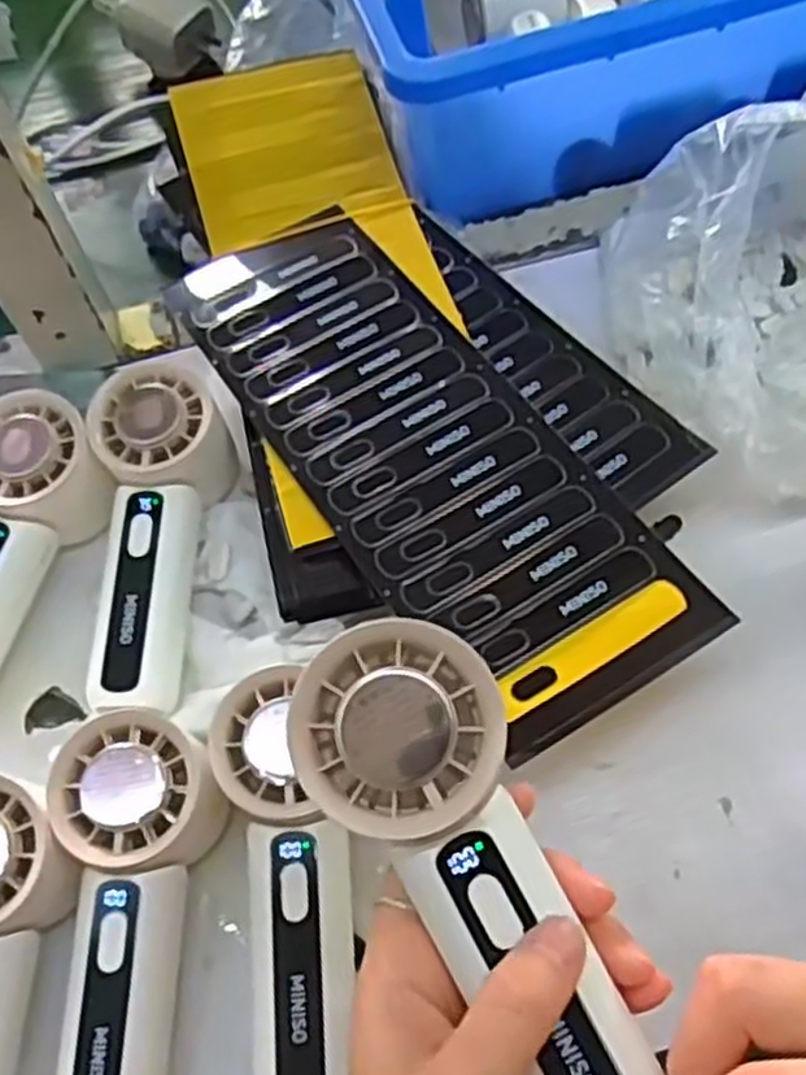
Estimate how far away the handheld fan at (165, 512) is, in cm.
42.1
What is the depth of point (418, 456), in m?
0.422
